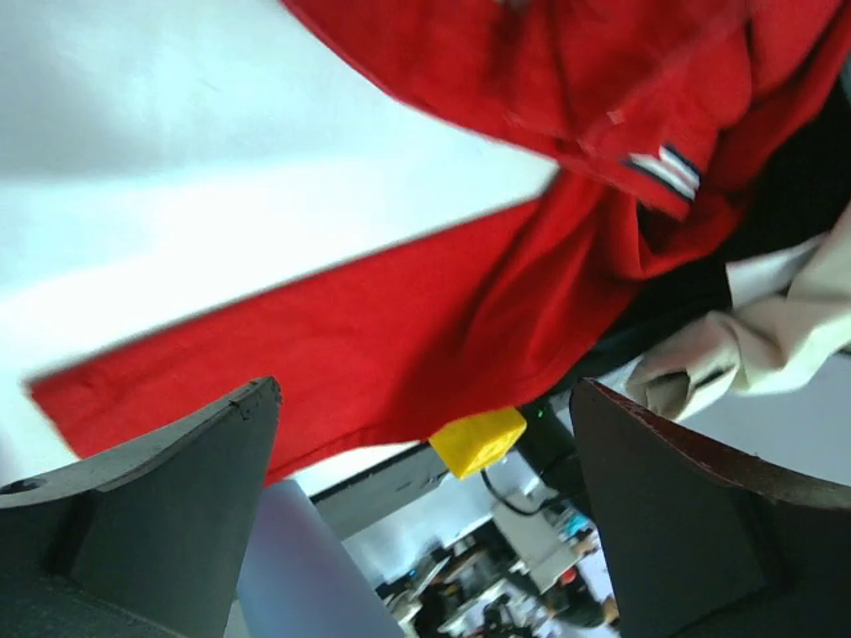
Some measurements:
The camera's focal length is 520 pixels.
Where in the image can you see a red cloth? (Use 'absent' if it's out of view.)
(439,332)
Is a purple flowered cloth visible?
no
